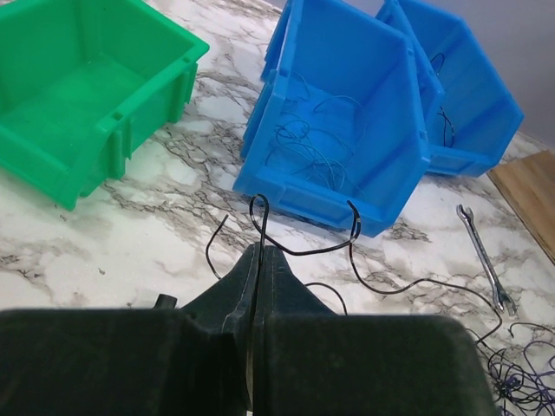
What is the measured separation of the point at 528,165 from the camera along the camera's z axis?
0.58 metres

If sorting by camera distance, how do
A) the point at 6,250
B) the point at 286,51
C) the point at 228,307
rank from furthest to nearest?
the point at 286,51, the point at 6,250, the point at 228,307

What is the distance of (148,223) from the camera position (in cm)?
28.9

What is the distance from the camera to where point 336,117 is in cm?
45.1

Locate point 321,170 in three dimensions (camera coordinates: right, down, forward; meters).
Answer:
(0.048, -0.048, 0.391)

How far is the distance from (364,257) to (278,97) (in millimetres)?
192

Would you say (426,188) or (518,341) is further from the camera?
(426,188)

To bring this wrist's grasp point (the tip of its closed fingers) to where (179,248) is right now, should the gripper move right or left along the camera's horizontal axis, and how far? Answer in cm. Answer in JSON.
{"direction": "left", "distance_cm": 7.9}

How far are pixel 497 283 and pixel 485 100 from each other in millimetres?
246

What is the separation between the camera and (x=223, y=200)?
12.91 inches

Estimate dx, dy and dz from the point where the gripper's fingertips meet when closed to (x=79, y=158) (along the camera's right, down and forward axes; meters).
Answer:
(-0.130, -0.056, 0.080)

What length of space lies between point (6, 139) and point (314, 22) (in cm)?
32.7

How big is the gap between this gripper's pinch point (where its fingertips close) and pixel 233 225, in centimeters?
17.4

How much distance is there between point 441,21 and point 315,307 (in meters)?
0.57

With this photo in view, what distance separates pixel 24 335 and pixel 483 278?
1.575ft

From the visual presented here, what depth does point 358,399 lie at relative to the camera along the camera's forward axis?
0.096ft

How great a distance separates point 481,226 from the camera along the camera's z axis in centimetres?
46.7

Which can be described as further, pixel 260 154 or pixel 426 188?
pixel 426 188

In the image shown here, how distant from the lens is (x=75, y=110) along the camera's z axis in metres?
0.31

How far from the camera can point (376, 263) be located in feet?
1.19

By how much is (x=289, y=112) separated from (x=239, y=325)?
0.39 m

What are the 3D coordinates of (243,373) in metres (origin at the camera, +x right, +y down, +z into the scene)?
(-0.007, 0.029, 0.061)

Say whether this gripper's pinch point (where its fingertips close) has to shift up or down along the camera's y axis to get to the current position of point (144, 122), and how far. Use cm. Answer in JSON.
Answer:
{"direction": "up", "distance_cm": 9.5}

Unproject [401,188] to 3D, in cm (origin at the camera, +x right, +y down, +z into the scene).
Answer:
(11.0, -2.1, 30.6)

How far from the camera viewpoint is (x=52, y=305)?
23.4 cm

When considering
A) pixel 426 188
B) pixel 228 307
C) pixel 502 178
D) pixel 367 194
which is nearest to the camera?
pixel 228 307

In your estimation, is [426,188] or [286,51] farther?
[426,188]
